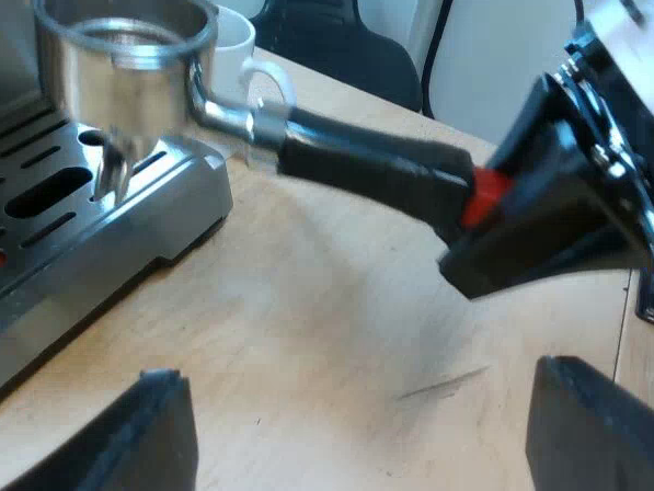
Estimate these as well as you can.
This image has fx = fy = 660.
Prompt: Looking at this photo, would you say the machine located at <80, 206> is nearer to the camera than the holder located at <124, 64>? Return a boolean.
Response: False

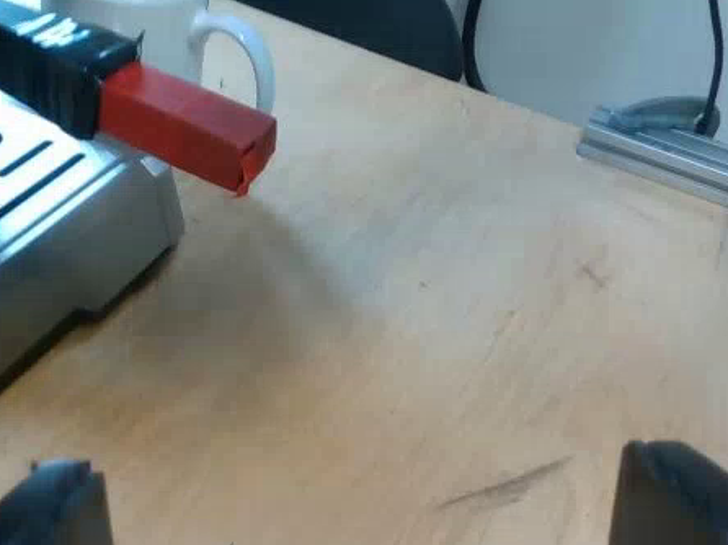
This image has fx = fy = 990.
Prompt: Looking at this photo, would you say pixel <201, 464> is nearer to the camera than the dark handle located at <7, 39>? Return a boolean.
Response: False

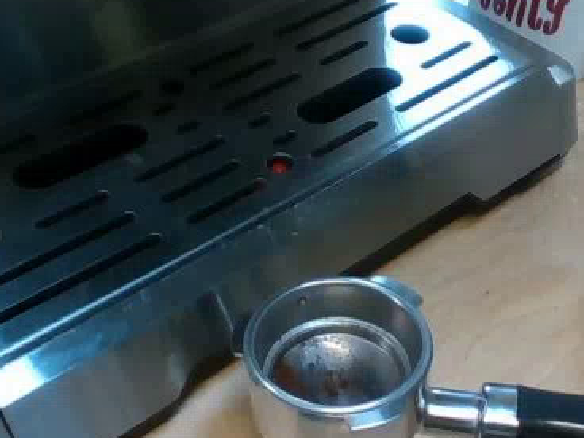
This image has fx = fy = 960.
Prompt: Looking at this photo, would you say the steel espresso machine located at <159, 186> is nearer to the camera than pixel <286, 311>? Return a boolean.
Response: False

